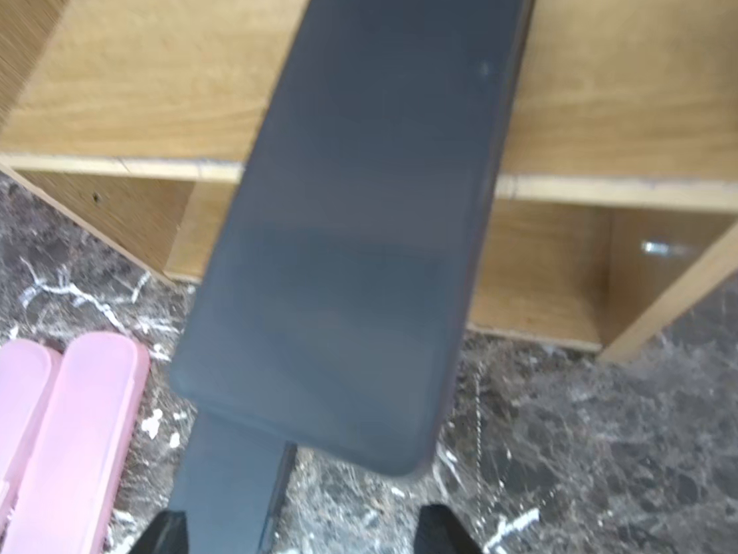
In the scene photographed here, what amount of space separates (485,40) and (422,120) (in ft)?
0.089

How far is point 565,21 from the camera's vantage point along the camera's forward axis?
0.529 ft

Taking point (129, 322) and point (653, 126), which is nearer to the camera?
point (653, 126)

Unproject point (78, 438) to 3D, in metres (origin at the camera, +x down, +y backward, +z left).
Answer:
(0.113, -0.299, 0.216)

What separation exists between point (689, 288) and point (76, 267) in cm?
43.9

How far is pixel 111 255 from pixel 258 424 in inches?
13.98

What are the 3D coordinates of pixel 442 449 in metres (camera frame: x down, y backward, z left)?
(0.097, -0.279, -0.041)

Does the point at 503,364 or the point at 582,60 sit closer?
the point at 582,60

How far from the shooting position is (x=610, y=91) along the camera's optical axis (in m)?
0.148

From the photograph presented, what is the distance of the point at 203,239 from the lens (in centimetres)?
34.0

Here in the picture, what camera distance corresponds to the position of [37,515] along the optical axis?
11.12 inches

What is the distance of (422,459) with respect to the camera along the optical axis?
0.096 meters

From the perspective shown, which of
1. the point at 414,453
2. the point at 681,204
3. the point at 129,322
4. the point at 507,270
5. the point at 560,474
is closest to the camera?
the point at 414,453

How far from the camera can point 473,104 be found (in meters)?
0.121

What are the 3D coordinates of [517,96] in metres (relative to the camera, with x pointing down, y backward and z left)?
(-0.053, -0.154, -0.045)

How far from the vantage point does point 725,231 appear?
148 mm

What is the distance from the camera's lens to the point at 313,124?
0.420ft

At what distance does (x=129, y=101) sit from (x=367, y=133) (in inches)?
5.30

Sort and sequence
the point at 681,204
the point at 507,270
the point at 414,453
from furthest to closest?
the point at 507,270 > the point at 681,204 > the point at 414,453

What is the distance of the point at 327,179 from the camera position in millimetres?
121

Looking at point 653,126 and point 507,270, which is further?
point 507,270

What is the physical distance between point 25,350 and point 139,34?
11.00 inches

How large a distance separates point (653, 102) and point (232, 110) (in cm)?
14.0
